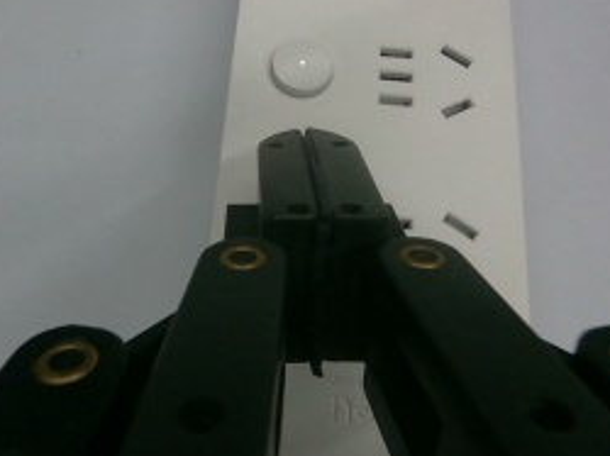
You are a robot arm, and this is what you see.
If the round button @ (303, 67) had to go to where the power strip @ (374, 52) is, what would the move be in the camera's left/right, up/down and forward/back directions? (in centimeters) Right by 1.7 cm, then up by 0.4 cm, then forward by 0.3 cm
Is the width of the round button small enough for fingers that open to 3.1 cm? Yes
